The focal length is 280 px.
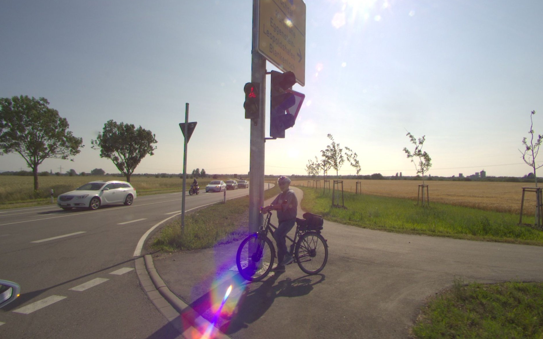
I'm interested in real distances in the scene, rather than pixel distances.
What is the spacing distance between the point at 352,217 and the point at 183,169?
30.3 feet

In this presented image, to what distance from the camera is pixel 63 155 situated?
102ft

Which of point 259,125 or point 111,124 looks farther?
point 111,124

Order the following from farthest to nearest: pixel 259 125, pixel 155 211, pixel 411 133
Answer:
pixel 411 133
pixel 155 211
pixel 259 125

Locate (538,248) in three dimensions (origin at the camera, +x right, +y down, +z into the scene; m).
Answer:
(7.74, 2.19, 8.17)

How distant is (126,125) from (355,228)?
3824 centimetres

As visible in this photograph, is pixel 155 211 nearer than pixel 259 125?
No

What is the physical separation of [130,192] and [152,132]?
2726cm

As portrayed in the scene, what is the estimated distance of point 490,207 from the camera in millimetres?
20611

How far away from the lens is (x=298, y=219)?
4.92m

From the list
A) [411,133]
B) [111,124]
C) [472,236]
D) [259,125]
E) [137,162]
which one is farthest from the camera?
[137,162]

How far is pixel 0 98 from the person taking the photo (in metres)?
26.3

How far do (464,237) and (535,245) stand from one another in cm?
179

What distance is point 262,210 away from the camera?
4808 mm

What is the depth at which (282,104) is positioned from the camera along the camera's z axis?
5.05 metres

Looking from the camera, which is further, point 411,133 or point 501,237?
point 411,133

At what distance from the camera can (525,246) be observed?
8374 millimetres

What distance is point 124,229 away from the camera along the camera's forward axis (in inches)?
349

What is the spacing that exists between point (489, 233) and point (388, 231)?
3316 millimetres

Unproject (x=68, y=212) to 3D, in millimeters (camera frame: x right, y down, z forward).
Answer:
(-9683, 1978, 13485)

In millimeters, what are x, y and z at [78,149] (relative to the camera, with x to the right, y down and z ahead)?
(-19880, -1982, 29339)

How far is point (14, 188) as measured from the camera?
3088 centimetres

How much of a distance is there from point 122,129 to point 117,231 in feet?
115
